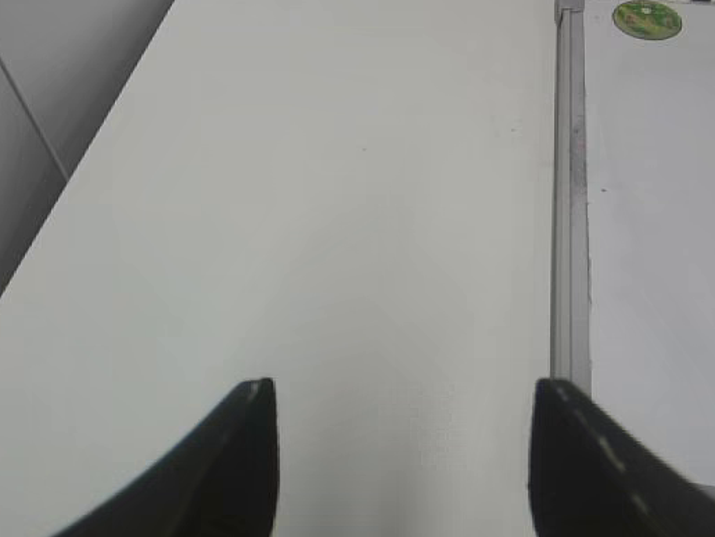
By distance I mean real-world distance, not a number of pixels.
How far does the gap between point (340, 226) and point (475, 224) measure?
0.292ft

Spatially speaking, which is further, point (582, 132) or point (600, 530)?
point (582, 132)

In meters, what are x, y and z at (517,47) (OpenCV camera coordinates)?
(0.130, -0.180, 0.548)

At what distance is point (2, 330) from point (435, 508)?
0.879 feet

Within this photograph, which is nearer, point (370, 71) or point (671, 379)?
point (671, 379)

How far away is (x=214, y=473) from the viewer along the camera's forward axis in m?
0.087

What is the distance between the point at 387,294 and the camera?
41.4 centimetres

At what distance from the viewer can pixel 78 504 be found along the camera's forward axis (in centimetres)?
34.8

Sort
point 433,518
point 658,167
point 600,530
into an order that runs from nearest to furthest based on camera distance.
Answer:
point 600,530
point 433,518
point 658,167

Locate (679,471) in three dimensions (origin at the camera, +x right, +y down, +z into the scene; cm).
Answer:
(16.2, 10.1, 34.4)

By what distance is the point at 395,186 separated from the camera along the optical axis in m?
0.465

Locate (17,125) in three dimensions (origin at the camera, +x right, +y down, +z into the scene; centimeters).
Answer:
(-24.7, -10.4, 50.5)

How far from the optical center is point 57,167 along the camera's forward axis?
0.555 metres

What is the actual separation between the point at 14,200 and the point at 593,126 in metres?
0.428

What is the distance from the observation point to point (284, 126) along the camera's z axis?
0.503 m

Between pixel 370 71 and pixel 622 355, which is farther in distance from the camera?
pixel 370 71

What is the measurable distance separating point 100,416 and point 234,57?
0.310 meters

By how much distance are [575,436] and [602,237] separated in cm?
36.0

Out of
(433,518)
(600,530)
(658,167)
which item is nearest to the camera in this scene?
(600,530)

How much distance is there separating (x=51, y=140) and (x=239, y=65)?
157 millimetres

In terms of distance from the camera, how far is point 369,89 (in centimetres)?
52.5

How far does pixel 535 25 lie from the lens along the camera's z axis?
56.5 centimetres

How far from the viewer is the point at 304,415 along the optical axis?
370mm
